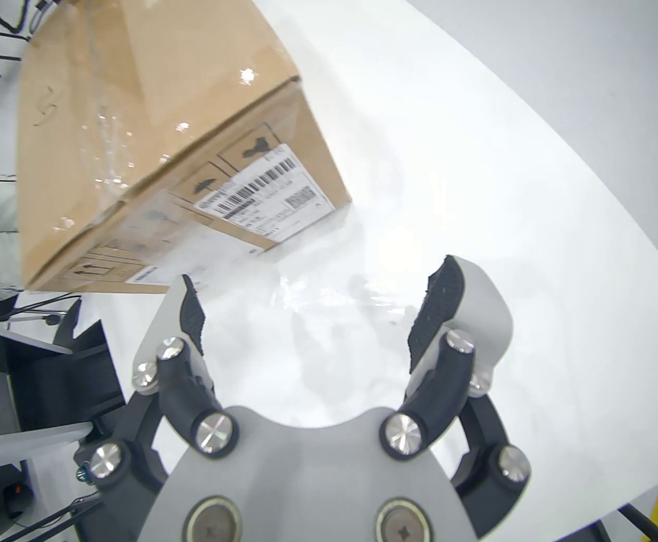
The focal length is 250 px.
Q: Could you tell me how far apart the spot at pixel x=87, y=196 and the shipping label at x=265, y=197 really are? A rough figure will do.
A: In the real scene, the spot at pixel x=87, y=196 and the shipping label at x=265, y=197 are separated by 11 centimeters, point to point.
Q: Could you tell me how far apart the spot at pixel x=269, y=83 and the spot at pixel x=279, y=103 really are? A rough figure will do.
A: In the real scene, the spot at pixel x=269, y=83 and the spot at pixel x=279, y=103 are separated by 1 centimeter, point to point.
Q: Could you tell me how far apart the spot at pixel x=320, y=286 and the spot at pixel x=323, y=68 really are? A rough figure will do.
A: In the real scene, the spot at pixel x=320, y=286 and the spot at pixel x=323, y=68 are separated by 27 centimeters, point to point.
Q: Could you tell me how far apart the spot at pixel x=309, y=219 and the spot at pixel x=535, y=81 really are? A rough figure will do.
A: In the real scene, the spot at pixel x=309, y=219 and the spot at pixel x=535, y=81 are separated by 27 centimeters, point to point.
Q: Checking: how far is the shipping label at x=265, y=197 from my camera right now? A rough figure will do.
A: The shipping label at x=265, y=197 appears at a camera distance of 18 centimeters.
Q: whats closer to the camera the spot at pixel x=269, y=83 or the spot at pixel x=323, y=68
A: Depth-wise, of the spot at pixel x=269, y=83 and the spot at pixel x=323, y=68, the nearer is the spot at pixel x=269, y=83.
Q: Say the depth of the spot at pixel x=309, y=219. A rough figure will do.
A: The distance from the camera to the spot at pixel x=309, y=219 is 25 centimeters.
Q: Depth reading at the spot at pixel x=279, y=103? A rough figure will do.
A: The spot at pixel x=279, y=103 sits 12 centimeters from the camera.
